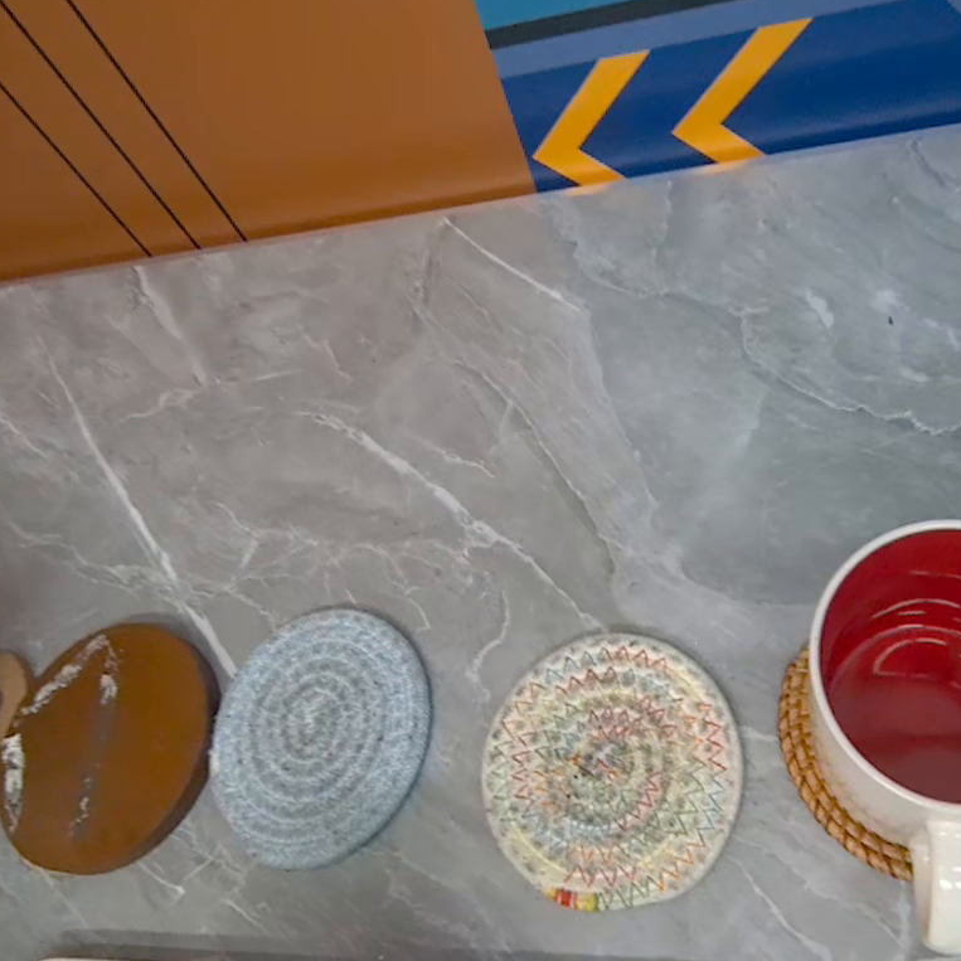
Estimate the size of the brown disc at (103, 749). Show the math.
True span ~ 10.9 cm
Edge pixels: (90, 873), (117, 624)
Span in the image = sqrt((117 - 90)**2 + (873 - 624)**2) = 250 px
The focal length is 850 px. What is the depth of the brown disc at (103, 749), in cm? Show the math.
Distance = focal length * true span / span in the image = 850 * 10.9 / 250 = 37.1 cm
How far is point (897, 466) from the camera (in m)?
0.38
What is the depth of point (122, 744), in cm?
39.1
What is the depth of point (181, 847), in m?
0.38
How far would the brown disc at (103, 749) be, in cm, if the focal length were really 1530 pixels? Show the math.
Distance = focal length * true span / span in the image = 1530 * 10.9 / 250 = 66.7 cm
